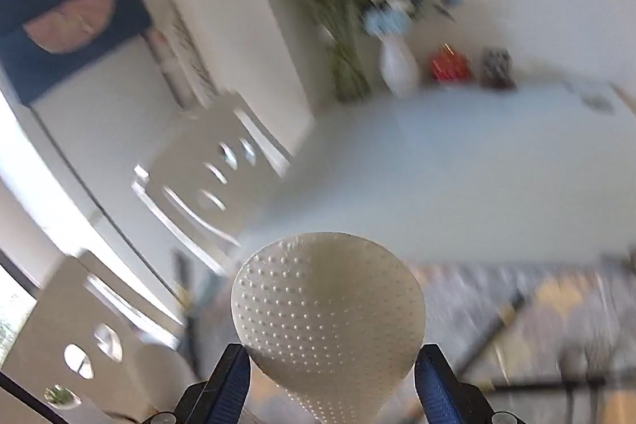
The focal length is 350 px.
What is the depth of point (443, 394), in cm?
8.9
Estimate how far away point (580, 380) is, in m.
0.266
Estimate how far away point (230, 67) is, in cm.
78.0
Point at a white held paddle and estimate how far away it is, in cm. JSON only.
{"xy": [324, 304], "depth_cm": 11.1}
